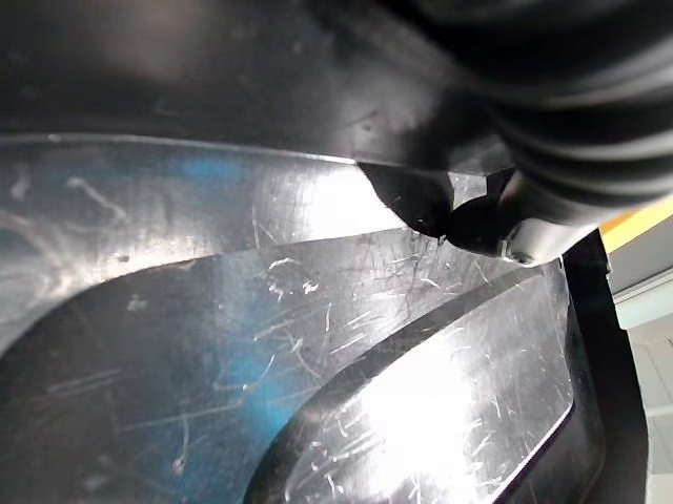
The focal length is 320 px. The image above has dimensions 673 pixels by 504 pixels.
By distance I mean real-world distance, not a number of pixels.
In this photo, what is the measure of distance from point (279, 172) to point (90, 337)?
0.047 metres

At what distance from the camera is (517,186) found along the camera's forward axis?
63 millimetres

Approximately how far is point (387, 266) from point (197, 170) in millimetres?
58

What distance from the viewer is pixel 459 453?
9.9 cm

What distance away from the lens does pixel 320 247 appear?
0.260 feet

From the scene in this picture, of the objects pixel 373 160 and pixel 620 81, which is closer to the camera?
pixel 620 81

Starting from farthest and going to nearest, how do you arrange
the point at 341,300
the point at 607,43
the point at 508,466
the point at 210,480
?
the point at 508,466, the point at 341,300, the point at 210,480, the point at 607,43

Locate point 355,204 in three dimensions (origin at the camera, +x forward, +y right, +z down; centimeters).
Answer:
(8.6, 0.3, -1.6)

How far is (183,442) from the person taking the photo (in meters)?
0.058

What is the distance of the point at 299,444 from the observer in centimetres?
6.9

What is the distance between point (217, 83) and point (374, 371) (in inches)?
2.85

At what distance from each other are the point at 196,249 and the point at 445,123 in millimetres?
59

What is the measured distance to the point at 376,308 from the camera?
9.0cm

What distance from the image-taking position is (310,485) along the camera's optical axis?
7.0 centimetres

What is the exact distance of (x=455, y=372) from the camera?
3.96 inches

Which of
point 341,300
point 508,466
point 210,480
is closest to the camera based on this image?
point 210,480

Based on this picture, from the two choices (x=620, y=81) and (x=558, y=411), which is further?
(x=558, y=411)

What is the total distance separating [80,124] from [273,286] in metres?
0.044

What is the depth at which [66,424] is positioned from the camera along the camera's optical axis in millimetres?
50

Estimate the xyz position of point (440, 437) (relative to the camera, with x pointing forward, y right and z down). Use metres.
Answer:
(0.094, 0.027, 0.051)

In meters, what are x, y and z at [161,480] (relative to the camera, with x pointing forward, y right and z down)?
(0.056, -0.032, 0.038)

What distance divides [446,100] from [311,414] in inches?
2.82

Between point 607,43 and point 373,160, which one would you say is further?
point 373,160
